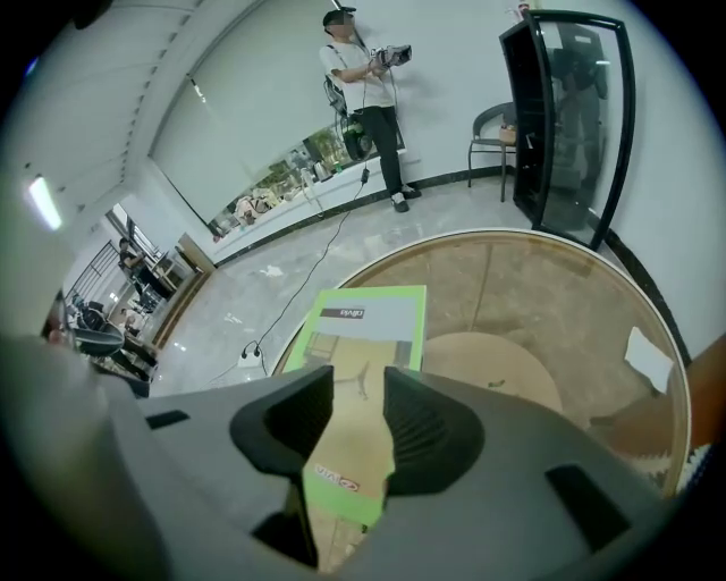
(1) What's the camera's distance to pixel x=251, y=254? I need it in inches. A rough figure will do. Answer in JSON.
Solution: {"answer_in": 89}
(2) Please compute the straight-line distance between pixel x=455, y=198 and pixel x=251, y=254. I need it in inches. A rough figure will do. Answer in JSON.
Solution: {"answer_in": 103}
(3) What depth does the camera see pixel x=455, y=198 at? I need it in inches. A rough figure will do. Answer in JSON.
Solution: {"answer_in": 46}
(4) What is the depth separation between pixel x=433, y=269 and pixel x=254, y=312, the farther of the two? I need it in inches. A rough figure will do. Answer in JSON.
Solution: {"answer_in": 37}
